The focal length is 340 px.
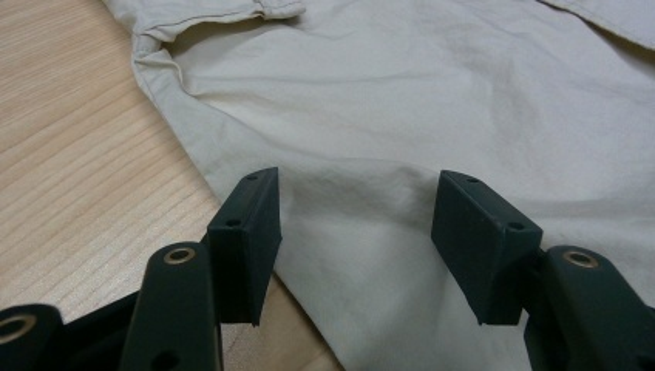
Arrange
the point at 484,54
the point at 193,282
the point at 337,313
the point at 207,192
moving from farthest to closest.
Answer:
the point at 484,54, the point at 207,192, the point at 337,313, the point at 193,282

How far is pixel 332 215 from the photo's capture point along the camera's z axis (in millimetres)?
98

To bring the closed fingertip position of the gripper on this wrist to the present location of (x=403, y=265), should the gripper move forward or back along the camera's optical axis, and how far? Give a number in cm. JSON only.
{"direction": "back", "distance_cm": 2.0}

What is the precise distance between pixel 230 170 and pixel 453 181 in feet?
0.212

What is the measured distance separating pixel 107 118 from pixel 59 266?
2.35 inches

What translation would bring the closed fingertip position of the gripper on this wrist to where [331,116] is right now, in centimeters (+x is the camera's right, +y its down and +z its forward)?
(-0.9, -2.6, 0.6)

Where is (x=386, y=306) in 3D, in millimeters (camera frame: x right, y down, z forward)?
(15, 31, 86)

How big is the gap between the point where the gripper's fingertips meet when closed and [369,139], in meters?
0.018

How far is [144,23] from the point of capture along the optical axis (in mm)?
129

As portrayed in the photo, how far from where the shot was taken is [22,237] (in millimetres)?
108

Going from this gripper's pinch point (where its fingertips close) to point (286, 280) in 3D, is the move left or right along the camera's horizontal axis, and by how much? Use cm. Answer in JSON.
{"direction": "left", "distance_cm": 2.1}

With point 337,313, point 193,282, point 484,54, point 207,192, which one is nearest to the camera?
point 193,282

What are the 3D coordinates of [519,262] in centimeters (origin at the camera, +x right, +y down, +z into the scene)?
(3.9, 1.5, 6.8)

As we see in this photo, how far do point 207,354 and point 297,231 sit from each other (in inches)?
2.11

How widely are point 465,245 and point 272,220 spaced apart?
0.158 ft

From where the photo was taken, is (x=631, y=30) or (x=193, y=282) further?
(x=631, y=30)

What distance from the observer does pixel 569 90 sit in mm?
128

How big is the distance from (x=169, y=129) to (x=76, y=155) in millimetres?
35

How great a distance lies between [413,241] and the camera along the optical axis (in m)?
0.095

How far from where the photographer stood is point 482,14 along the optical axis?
0.158m

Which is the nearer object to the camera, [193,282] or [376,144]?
[193,282]

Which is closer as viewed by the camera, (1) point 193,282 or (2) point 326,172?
(1) point 193,282

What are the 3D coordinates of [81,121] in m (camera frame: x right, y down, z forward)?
(-0.097, -0.026, 0.131)

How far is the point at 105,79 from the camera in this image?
143 millimetres

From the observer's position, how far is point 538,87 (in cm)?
12.6

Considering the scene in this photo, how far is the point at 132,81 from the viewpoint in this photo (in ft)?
0.467

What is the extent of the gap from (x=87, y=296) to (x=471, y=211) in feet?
0.363
